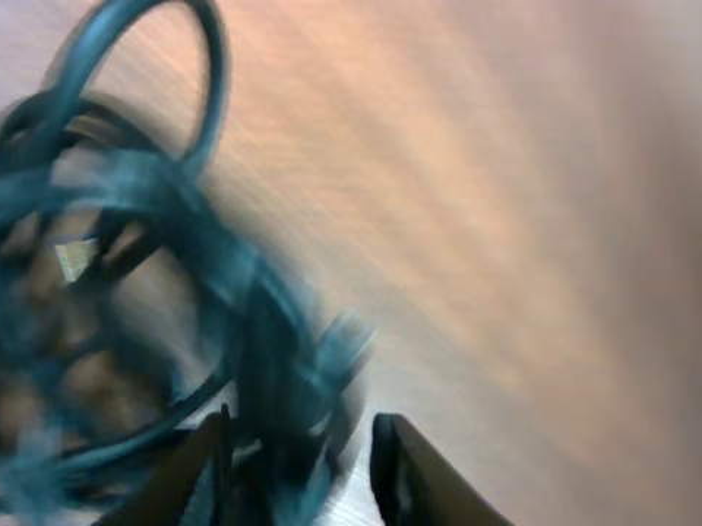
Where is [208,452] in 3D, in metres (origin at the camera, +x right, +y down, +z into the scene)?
(-0.022, 0.030, 0.073)

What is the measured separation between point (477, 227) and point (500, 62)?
110 mm

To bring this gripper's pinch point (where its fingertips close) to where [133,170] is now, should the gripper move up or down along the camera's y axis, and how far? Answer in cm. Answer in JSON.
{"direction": "up", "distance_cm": 6.5}

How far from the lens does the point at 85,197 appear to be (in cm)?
13.6

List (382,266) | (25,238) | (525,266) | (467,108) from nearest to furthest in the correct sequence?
(25,238)
(382,266)
(467,108)
(525,266)

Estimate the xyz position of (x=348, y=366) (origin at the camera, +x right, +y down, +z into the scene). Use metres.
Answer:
(-0.001, 0.047, 0.218)

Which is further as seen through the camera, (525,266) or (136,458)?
(525,266)

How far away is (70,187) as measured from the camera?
0.133 meters

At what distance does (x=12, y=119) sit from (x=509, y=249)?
269mm

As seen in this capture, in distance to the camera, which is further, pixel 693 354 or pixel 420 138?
pixel 693 354

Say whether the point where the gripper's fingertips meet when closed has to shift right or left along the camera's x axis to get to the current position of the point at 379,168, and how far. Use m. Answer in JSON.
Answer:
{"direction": "right", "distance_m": 0.022}

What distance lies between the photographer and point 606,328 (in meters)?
0.398

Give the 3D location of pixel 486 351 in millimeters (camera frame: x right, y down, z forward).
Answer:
(80, 53, 290)

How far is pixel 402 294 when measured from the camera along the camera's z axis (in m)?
0.243

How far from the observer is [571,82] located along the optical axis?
1.210ft

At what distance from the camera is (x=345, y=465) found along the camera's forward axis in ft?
0.716

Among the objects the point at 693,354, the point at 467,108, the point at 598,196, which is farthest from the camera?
the point at 693,354

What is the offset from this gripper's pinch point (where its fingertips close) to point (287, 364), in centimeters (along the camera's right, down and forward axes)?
(-1.3, 0.0, 6.7)

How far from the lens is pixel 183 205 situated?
158 millimetres

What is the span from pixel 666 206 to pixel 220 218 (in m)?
0.482

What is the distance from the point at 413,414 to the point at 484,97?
0.626 feet

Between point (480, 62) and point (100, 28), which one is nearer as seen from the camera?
point (100, 28)

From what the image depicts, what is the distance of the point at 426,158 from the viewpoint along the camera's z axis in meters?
0.257

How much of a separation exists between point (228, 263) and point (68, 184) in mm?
59

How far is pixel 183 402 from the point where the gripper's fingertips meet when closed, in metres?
0.084

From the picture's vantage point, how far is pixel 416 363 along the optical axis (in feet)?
0.817

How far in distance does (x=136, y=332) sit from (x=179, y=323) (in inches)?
0.58
